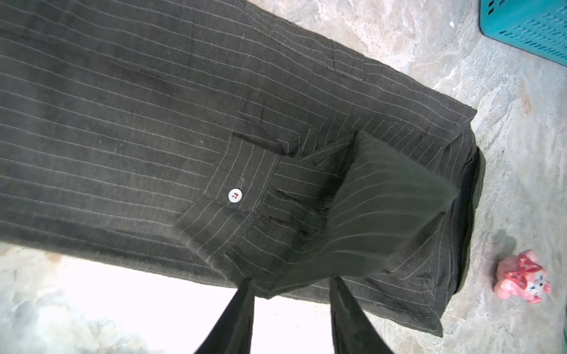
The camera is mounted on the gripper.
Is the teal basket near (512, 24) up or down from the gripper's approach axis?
Move the gripper up.
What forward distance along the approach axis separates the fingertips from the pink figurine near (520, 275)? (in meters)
About 0.104 meters along the axis.
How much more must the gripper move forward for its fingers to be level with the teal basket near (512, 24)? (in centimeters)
About 25.2 centimeters.
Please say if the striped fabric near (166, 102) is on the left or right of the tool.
For the striped fabric near (166, 102), it's left.
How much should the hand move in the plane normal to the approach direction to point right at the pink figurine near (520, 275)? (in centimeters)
Move 29.3 centimeters right and 13.2 centimeters down.
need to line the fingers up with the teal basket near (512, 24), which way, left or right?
I'm going with right.
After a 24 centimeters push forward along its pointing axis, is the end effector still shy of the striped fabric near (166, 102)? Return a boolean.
false
